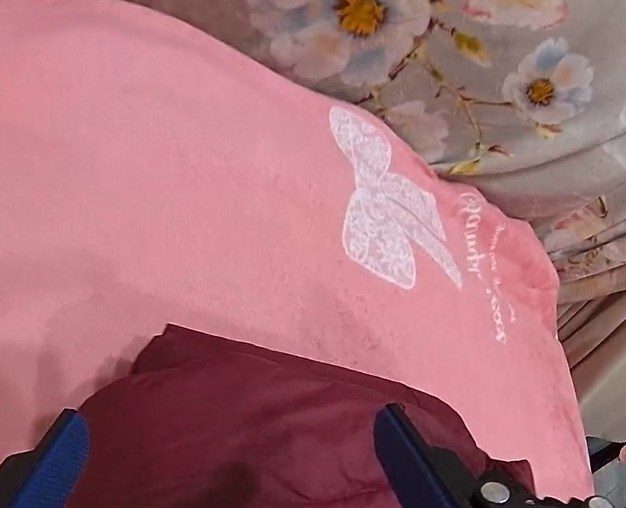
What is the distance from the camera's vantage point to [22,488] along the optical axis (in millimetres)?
60

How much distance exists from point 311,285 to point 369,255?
0.10 m

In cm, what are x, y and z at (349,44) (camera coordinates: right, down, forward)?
(5.9, -27.8, 50.6)

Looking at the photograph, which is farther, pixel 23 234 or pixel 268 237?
pixel 268 237

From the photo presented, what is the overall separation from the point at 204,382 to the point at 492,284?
0.57m

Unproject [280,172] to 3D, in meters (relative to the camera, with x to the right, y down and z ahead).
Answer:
(-0.031, -0.082, 0.415)

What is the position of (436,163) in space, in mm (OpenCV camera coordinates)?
(217, -157, 687)

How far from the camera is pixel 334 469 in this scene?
0.18 m

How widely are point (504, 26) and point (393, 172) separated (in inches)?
10.85

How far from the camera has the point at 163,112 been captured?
0.36 metres

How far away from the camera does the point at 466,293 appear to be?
1.746ft

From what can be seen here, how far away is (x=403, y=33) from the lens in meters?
0.49

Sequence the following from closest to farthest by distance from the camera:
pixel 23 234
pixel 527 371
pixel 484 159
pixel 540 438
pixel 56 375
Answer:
pixel 56 375 < pixel 23 234 < pixel 540 438 < pixel 527 371 < pixel 484 159

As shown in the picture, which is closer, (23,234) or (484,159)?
(23,234)

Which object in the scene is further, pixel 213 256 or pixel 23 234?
pixel 213 256

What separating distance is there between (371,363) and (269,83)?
36.9cm

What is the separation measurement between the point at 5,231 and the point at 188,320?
0.464 ft

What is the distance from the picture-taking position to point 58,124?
287 mm

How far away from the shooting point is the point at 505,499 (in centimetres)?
6.9

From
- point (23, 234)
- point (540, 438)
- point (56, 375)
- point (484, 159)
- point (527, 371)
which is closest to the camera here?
point (56, 375)

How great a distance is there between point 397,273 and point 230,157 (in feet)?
0.70

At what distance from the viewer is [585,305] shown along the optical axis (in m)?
0.84

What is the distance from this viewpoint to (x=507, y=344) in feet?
1.79
